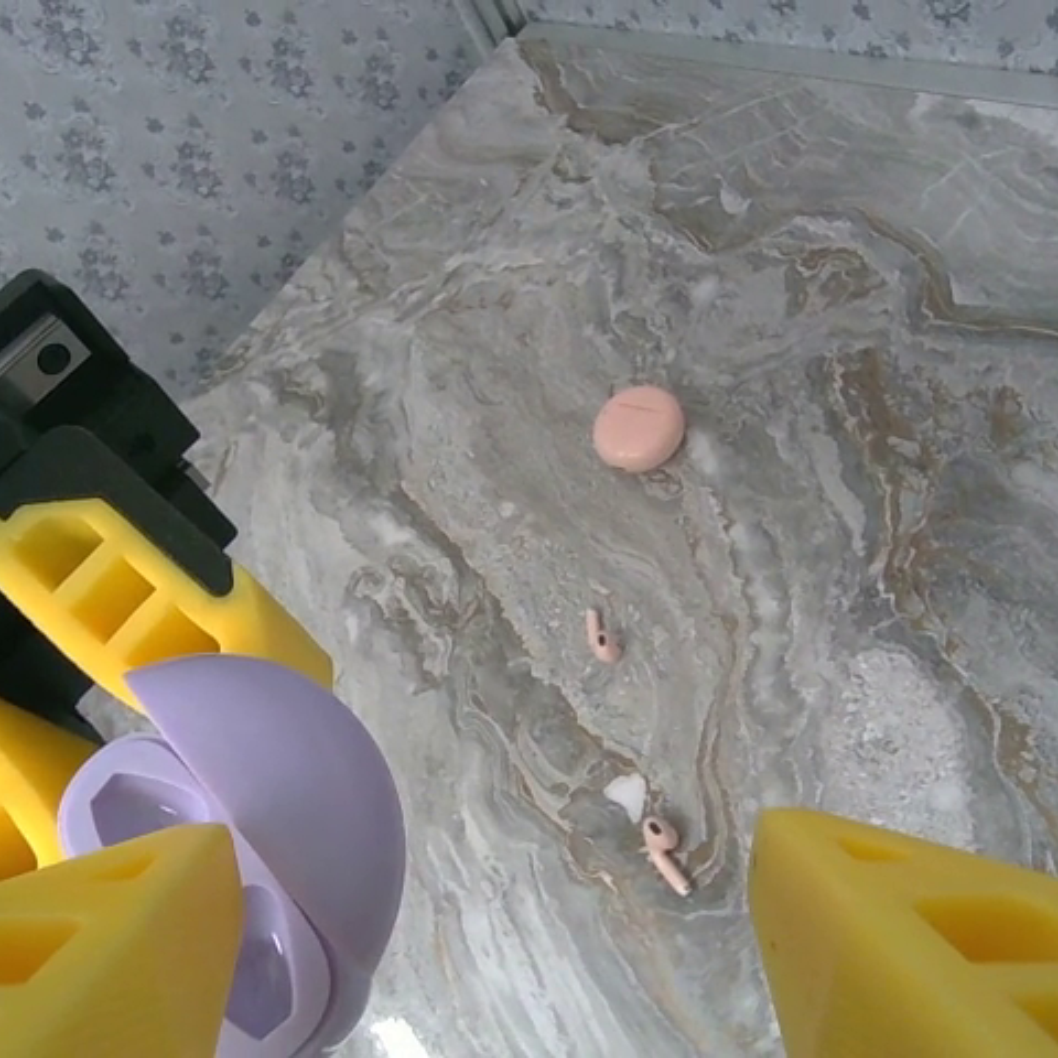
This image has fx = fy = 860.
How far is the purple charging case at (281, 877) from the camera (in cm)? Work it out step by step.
Physical size ≈ 5.0 cm
Edge pixels: (131, 676), (368, 994)
Apparent size = √((368 − 131)² + (994 − 676)²) = 397 px
Depth = focal length × physical size / apparent size = 860 × 5.0 / 397 = 10.8 cm
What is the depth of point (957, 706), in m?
0.336
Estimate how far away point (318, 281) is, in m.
0.713
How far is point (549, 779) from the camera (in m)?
0.406
